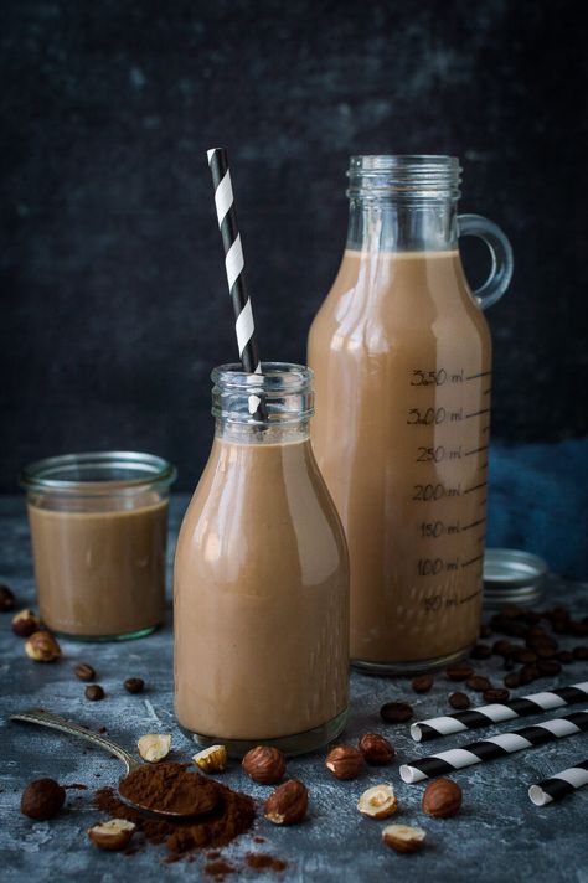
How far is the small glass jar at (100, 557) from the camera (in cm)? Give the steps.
Edge pixels: (100, 452), (100, 640)
Actual size across the view ≈ 7.9 cm
Size in the image = 640 − 452 = 188 px
Focal length ≈ 1690 px
Depth = focal length × actual size ÷ size in the image = 1690 × 7.9 ÷ 188 = 71.0 cm
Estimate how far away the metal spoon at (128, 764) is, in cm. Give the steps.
Edge pixels: (34, 710), (184, 819)
Actual size across the view ≈ 6.5 cm
Size in the image = √((184 − 34)² + (819 − 710)²) = 185 px
Depth = focal length × actual size ÷ size in the image = 1690 × 6.5 ÷ 185 = 59.4 cm
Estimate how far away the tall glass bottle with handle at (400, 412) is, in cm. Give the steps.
Edge pixels: (426, 155), (377, 672)
Actual size across the view ≈ 19.6 cm
Size in the image = √((426 − 377)² + (672 − 155)²) = 519 px
Depth = focal length × actual size ÷ size in the image = 1690 × 19.6 ÷ 519 = 63.8 cm
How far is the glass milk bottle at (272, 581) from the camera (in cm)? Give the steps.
Edge pixels: (262, 361), (262, 744)
Actual size across the view ≈ 13.1 cm
Size in the image = 744 − 361 = 383 px
Depth = focal length × actual size ÷ size in the image = 1690 × 13.1 ÷ 383 = 57.8 cm
